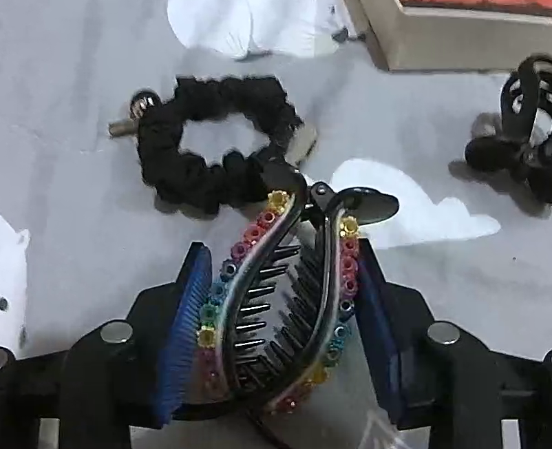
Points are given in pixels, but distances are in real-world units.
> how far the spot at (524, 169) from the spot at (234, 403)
12.7 centimeters.
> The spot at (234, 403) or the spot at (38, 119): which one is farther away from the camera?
The spot at (38, 119).
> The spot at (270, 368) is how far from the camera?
10.2 centimeters.
